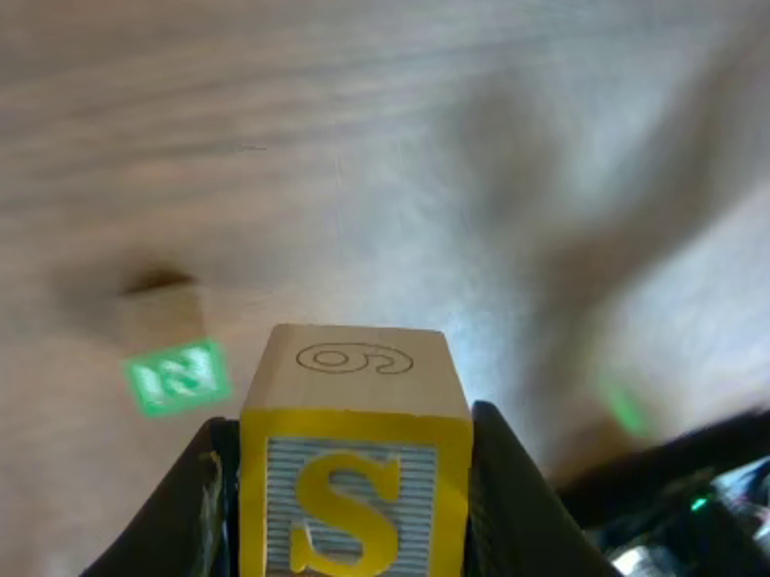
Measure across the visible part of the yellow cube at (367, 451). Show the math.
Physical size ≈ 2.8 cm
Edge pixels: (242, 451), (470, 451)
Size in the image = 470 − 242 = 228 px
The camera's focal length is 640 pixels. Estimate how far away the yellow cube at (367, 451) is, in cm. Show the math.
Distance from the camera = focal length × physical size ÷ size in the image = 640 × 2.8 ÷ 228 = 7.9 cm
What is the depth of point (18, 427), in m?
0.242
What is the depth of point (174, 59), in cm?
18.4
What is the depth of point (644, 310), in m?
0.344
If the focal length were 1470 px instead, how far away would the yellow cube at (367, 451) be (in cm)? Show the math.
Distance from the camera = focal length × physical size ÷ size in the image = 1470 × 2.8 ÷ 228 = 18.1 cm
